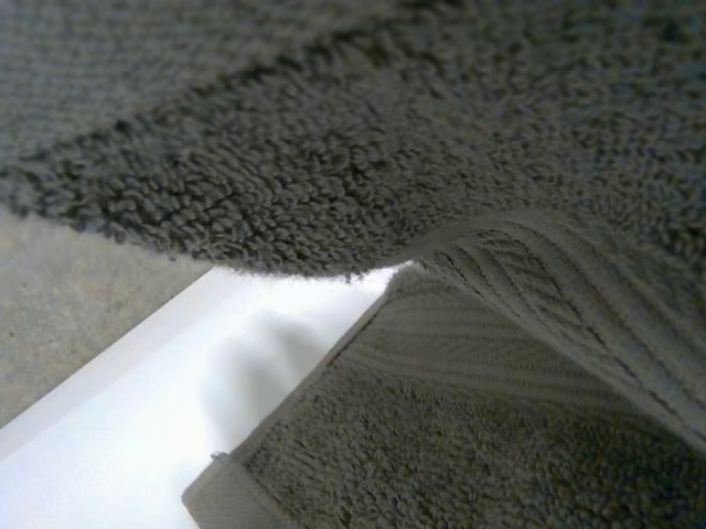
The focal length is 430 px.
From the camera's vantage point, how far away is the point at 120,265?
1.533 feet

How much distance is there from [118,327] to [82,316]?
0.121 ft

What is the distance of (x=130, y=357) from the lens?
1.231 ft

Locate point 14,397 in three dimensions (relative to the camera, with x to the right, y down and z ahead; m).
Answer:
(-0.337, 0.129, 0.427)

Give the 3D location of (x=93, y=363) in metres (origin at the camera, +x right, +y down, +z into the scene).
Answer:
(-0.263, 0.096, 0.432)

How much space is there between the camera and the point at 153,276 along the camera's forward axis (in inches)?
19.11

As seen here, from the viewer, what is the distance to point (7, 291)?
0.42 metres

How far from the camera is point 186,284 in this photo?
19.75 inches

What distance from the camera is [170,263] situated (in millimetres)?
493

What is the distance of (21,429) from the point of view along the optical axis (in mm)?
373

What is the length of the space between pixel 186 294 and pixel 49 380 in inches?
6.31

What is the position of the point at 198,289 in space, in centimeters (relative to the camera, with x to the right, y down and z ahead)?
(-16.6, 2.2, 46.1)

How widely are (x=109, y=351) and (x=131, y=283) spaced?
76 mm

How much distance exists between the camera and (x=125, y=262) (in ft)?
1.54

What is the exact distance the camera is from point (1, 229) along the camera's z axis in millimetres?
413
